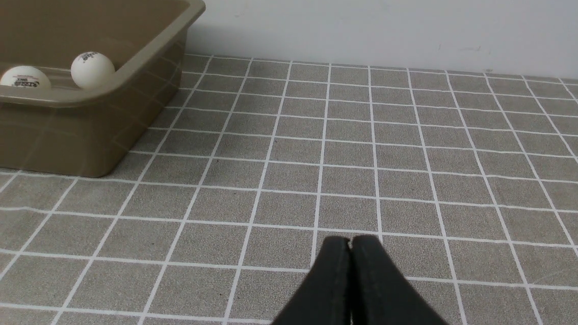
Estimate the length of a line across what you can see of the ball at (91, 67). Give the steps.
Physical span ≈ 4.0 cm
Edge pixels: (75, 83), (105, 55)
Span in pixels = sqrt((105 - 75)^2 + (83 - 55)^2) = 41 px
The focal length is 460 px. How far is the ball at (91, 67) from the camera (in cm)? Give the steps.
Depth = focal length * physical span / span in pixels = 460 * 4.0 / 41 = 44.9 cm
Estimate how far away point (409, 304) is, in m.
0.082
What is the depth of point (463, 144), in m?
0.449
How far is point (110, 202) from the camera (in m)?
0.357
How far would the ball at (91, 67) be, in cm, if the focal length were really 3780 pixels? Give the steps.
Depth = focal length * physical span / span in pixels = 3780 * 4.0 / 41 = 368.8 cm
